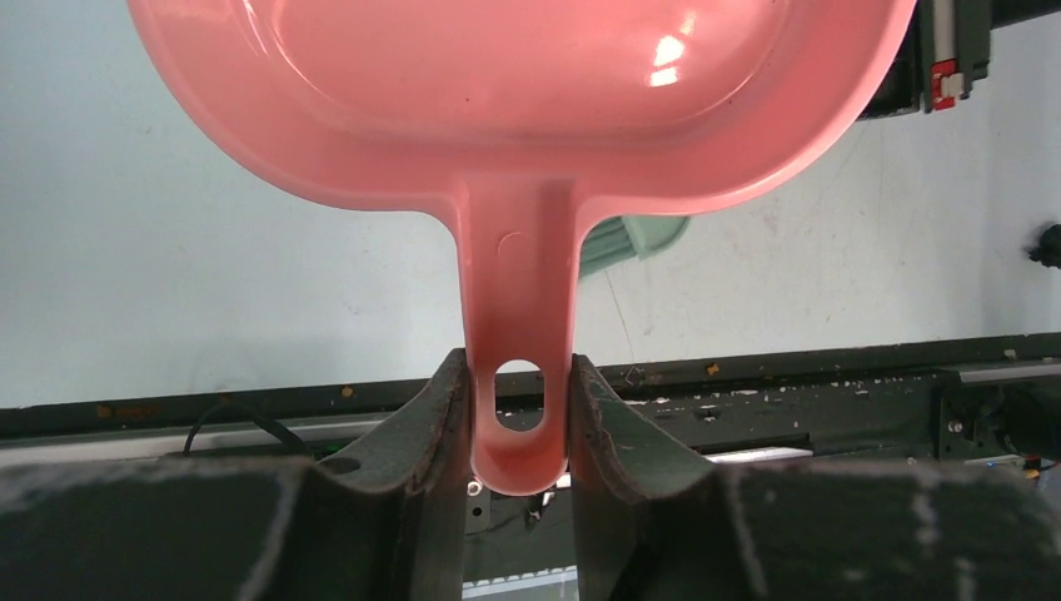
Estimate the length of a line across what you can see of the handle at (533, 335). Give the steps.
Real span ≈ 2.5 cm
Edge pixels: (466, 335), (571, 335)
Apparent span = 571 - 466 = 105 px
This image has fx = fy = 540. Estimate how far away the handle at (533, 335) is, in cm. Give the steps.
Depth = focal length × real span / apparent span = 540 × 2.5 / 105 = 12.9 cm
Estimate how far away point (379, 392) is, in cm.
35.1
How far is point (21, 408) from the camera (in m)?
0.294
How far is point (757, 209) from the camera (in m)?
0.422
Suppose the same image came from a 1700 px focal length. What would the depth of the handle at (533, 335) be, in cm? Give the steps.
Depth = focal length × real span / apparent span = 1700 × 2.5 / 105 = 40.5 cm
